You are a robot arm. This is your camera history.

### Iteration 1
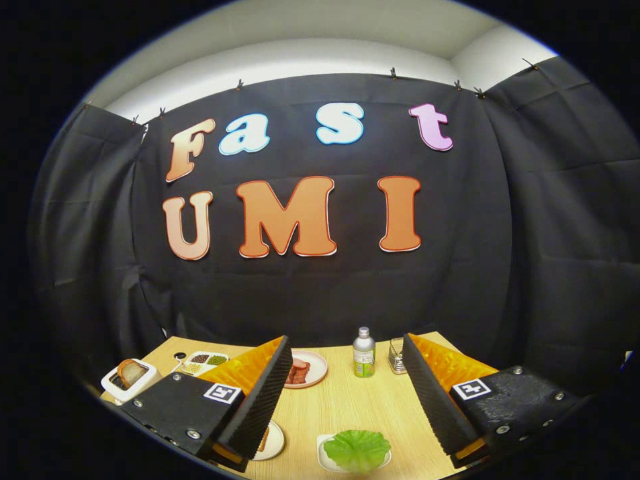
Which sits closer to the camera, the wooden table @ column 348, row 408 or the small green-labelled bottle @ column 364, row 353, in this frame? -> The wooden table.
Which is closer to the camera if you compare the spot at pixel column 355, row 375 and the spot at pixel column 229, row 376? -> The spot at pixel column 229, row 376.

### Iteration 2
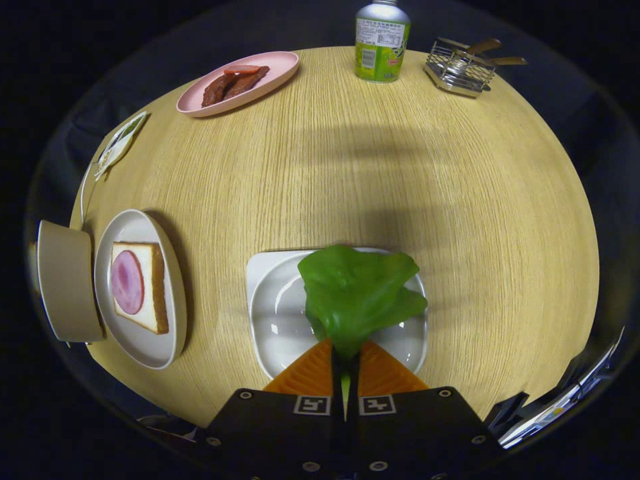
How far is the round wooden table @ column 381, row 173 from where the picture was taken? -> 7.4 inches.

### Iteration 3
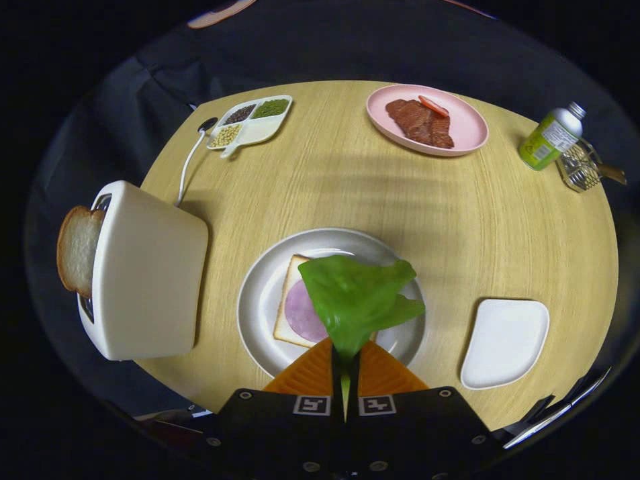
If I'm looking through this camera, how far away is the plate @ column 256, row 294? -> 9.7 inches.
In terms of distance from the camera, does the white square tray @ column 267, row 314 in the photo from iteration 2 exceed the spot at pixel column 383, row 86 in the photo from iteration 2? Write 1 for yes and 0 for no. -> 0
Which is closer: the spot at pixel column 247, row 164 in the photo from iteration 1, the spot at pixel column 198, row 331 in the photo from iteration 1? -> The spot at pixel column 247, row 164 in the photo from iteration 1.

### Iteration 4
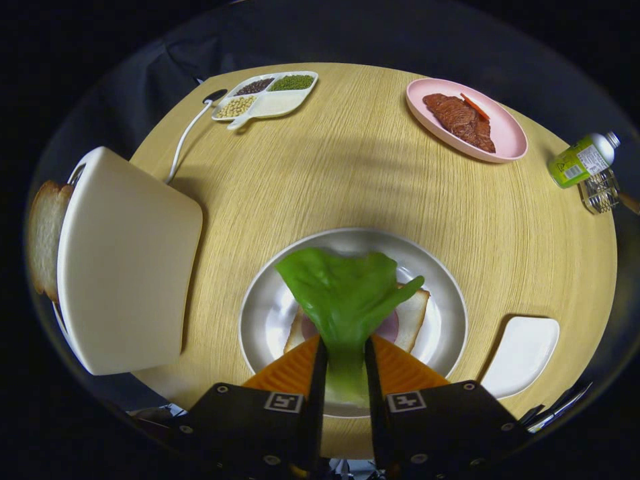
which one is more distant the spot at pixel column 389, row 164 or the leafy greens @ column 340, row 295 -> The spot at pixel column 389, row 164.
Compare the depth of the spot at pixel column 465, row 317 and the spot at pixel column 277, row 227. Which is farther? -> The spot at pixel column 277, row 227.
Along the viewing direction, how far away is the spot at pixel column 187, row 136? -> 11.4 inches.

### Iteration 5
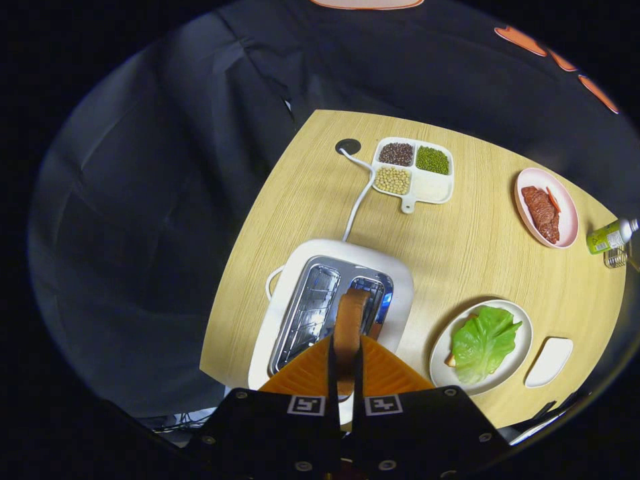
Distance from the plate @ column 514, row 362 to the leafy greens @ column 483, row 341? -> 4.7 inches.
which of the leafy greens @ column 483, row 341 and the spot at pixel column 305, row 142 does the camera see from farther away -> The spot at pixel column 305, row 142.

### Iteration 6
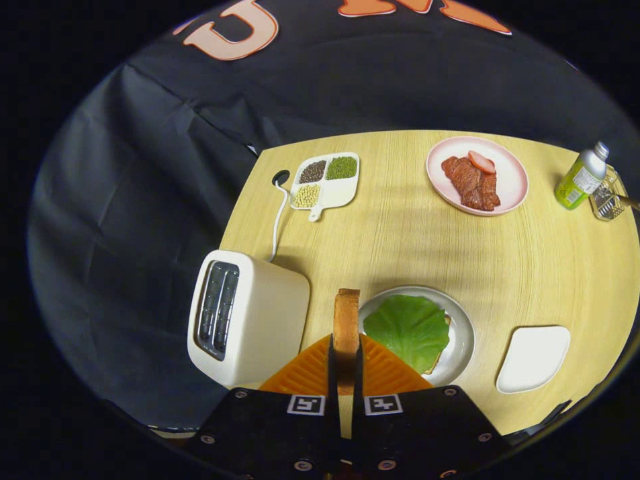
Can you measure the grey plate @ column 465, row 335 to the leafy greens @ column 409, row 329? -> 3.5 inches.
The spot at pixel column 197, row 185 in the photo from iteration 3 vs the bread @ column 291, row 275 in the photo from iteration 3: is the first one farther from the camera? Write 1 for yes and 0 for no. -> 1
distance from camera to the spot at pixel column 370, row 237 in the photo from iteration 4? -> 7.3 inches.
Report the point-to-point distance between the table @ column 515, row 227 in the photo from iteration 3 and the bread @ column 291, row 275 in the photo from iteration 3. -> 12.1 inches.
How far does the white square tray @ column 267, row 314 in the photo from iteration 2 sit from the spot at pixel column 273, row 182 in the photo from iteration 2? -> 5.4 inches.
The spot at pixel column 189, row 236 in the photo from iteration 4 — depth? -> 7.8 inches.
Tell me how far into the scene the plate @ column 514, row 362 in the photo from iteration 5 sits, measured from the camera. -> 8.3 inches.
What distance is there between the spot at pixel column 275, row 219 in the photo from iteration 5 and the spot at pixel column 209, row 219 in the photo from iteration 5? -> 17.4 inches.
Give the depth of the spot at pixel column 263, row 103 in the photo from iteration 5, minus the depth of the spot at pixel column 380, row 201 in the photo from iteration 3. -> 13.5 inches.
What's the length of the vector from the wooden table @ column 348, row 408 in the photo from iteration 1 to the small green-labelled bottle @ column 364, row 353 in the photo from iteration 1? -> 7.2 inches.
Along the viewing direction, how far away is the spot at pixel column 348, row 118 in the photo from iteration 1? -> 30.3 inches.
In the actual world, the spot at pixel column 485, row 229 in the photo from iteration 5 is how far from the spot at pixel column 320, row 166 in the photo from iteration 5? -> 14.2 inches.
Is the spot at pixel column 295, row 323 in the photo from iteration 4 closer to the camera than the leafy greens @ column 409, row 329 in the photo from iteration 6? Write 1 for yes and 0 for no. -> 1
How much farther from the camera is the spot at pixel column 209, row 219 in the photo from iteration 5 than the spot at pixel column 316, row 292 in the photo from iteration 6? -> 13.3 inches.
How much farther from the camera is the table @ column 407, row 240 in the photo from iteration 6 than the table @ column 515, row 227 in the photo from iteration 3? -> 5.5 inches.
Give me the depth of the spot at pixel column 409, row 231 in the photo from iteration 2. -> 6.9 inches.
